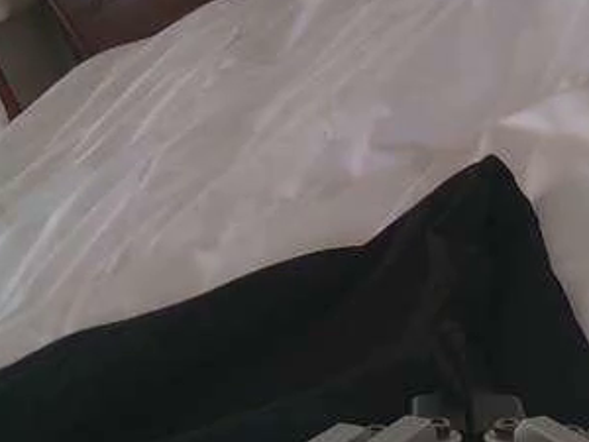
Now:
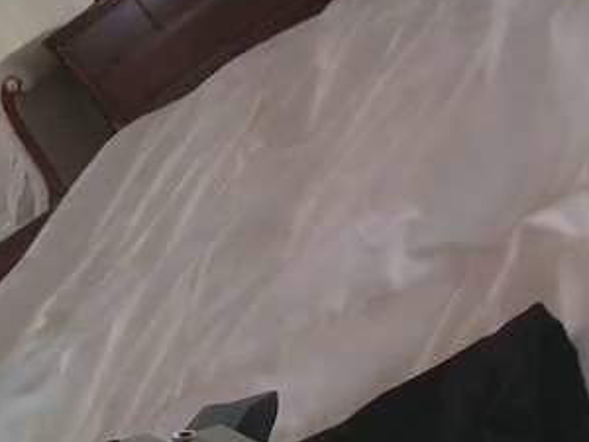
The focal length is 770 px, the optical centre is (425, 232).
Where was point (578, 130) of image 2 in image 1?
[562, 44]
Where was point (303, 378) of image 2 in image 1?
[243, 250]
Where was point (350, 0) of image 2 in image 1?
out of view
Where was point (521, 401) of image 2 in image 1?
[474, 253]
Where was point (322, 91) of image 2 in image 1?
[304, 20]
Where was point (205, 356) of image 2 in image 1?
[143, 236]
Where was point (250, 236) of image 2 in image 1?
[209, 136]
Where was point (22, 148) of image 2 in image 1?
out of view
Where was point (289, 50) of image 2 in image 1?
out of view
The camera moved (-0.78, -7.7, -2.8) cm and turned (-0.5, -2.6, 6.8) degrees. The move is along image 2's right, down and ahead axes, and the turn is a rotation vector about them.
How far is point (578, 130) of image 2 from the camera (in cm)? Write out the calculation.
Same point in image 1: (562, 44)
Lens distortion: small
Corrected for the turn = (562, 44) rotated by (0.5, 2.6, -6.8) degrees = (575, 18)
Shift in y = 18 − 130 = -112 px
Pixels from centre = 18 − 232 = -214 px
Depth = (focal length × move down − pixels from centre × move ahead) / shift = (770 × (-7.7) − (-214) × (-2.8)) / (-112) = (-5929 − 599.2) / (-112) = -6528.2 / (-112) = 58.3 cm
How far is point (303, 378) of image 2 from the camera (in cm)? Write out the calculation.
Same point in image 1: (243, 250)
Lens distortion: small
Corrected for the turn = (243, 250) rotated by (0.5, 2.6, -6.8) degrees = (282, 262)
Shift in y = 262 − 378 = -116 px
Pixels from centre = 262 − 232 = 30 px
Depth = (focal length × move down − pixels from centre × move ahead) / shift = (770 × (-7.7) − 30 × (-2.8)) / (-116) = (-5929 − (-84)) / (-116) = -5845 / (-116) = 50.4 cm
